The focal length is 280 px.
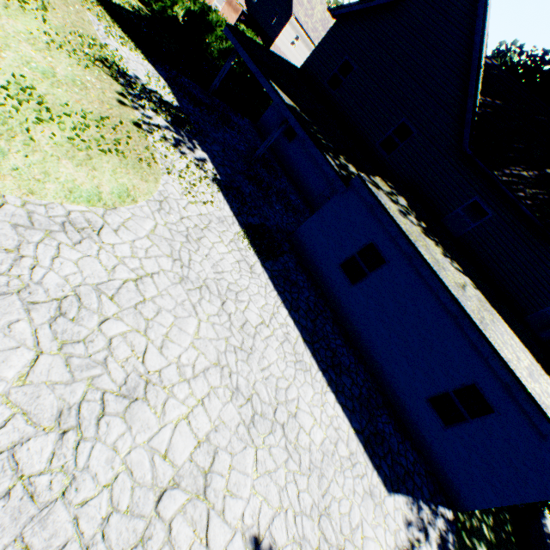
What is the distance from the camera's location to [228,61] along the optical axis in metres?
13.4

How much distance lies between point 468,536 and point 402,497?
317cm

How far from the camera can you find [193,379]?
467 cm

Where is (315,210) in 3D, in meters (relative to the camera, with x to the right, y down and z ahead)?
(2.36, -3.75, 15.91)

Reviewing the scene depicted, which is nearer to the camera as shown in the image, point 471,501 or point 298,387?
point 298,387

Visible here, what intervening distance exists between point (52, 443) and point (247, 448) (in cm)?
276

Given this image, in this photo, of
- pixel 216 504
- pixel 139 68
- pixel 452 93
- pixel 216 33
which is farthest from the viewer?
pixel 216 33

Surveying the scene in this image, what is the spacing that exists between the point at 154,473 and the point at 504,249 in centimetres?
1370

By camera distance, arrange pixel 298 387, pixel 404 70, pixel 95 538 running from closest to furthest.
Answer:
pixel 95 538 → pixel 298 387 → pixel 404 70

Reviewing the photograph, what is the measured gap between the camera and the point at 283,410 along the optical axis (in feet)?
18.5

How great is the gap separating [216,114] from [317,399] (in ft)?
44.4

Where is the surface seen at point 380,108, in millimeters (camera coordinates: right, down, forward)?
(5249, -8291, 13711)

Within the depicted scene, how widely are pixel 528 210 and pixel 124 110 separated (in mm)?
14502

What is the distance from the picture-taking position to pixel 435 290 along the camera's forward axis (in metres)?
8.16

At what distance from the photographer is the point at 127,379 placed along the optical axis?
396cm

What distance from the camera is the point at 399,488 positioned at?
677 centimetres

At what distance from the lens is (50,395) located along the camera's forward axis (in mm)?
3273

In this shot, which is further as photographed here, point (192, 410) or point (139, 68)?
point (139, 68)

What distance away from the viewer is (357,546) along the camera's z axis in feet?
16.4

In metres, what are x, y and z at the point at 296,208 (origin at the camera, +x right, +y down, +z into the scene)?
(1.06, -3.35, 13.83)

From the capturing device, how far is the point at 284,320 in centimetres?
750

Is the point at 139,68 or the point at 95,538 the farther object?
the point at 139,68

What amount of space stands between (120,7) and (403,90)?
13920mm
